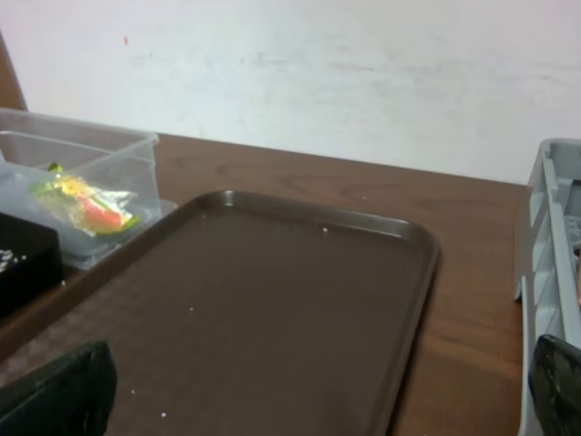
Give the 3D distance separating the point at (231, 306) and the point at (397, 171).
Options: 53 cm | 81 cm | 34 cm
34 cm

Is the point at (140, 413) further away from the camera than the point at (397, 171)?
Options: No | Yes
No

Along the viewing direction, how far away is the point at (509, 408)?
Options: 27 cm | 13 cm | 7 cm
27 cm

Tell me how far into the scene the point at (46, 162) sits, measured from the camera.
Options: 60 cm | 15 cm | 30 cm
60 cm

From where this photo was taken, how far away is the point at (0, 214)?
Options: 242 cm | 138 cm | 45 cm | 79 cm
45 cm

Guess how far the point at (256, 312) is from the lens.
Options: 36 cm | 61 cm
36 cm

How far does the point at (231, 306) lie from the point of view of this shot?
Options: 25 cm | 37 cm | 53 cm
37 cm

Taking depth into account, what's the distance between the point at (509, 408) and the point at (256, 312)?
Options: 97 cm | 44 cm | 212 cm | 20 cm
20 cm

